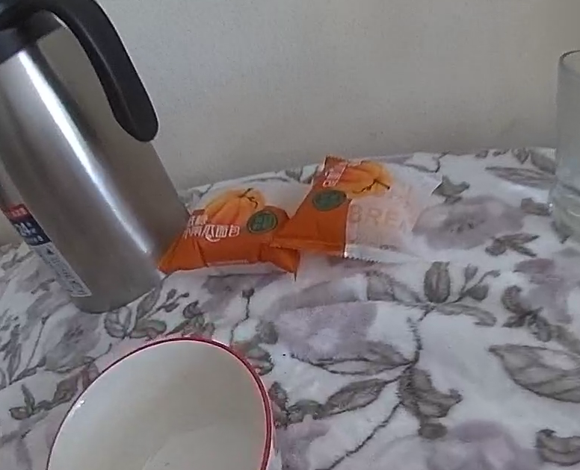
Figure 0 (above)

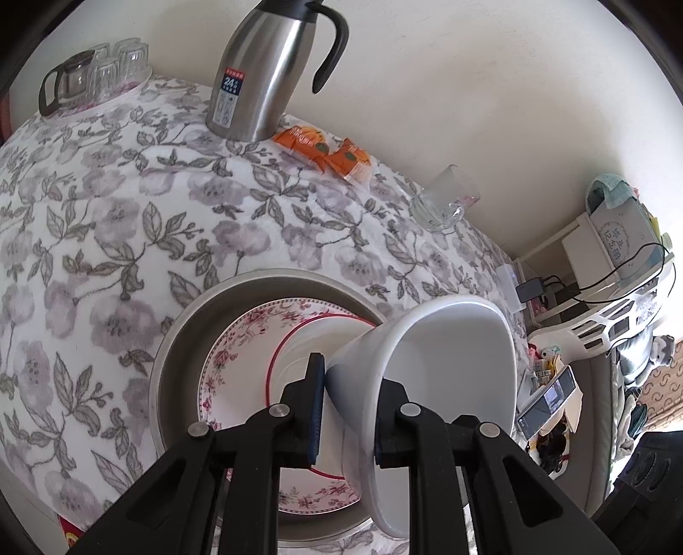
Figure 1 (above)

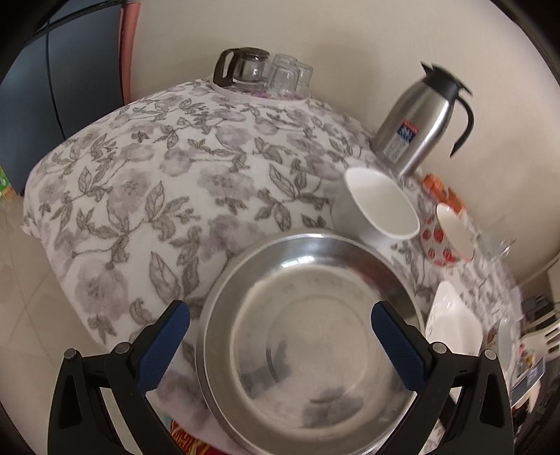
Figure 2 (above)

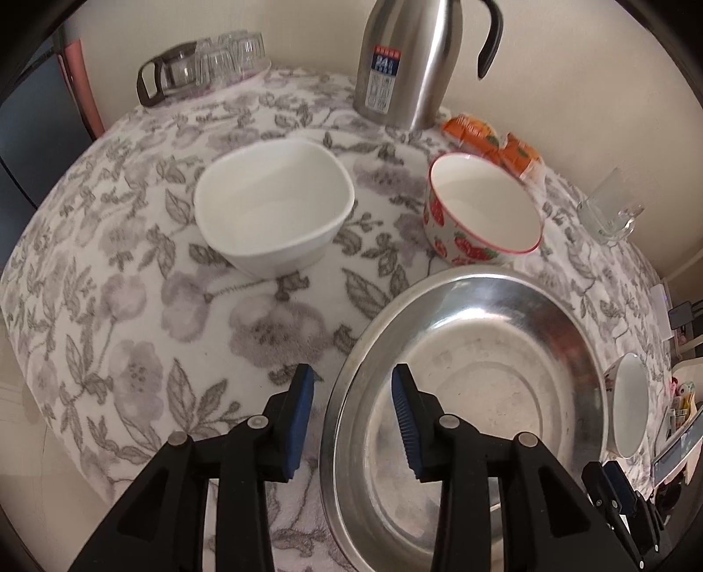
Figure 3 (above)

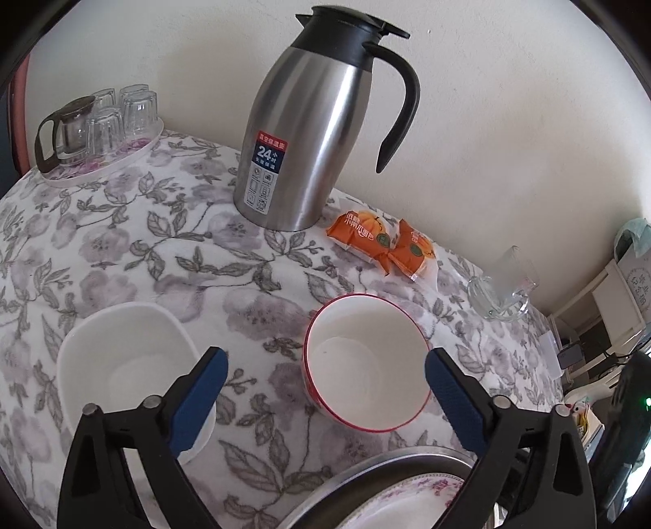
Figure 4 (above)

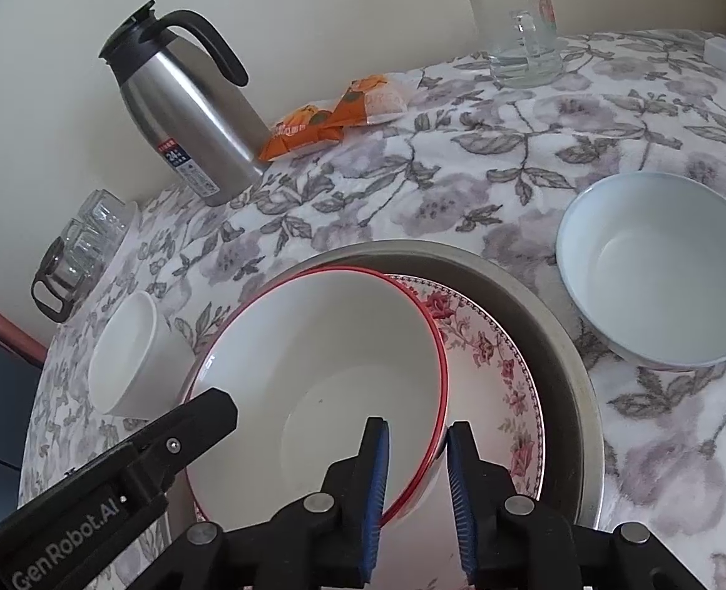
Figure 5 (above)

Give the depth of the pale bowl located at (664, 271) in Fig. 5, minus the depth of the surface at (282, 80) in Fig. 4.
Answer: -2.4 cm
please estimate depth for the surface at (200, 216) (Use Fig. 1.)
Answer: 26.0 cm
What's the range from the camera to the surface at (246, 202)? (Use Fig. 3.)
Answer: 22.2 cm
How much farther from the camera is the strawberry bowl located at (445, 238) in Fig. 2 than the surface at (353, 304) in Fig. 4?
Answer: 3.7 cm
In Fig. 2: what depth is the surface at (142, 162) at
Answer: 24.8 cm
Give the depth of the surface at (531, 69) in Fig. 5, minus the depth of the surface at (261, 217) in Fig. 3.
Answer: 7.7 cm
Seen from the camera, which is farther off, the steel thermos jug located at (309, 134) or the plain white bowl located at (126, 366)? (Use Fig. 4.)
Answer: the steel thermos jug
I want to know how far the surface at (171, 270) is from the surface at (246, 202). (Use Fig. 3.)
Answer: 9.3 cm
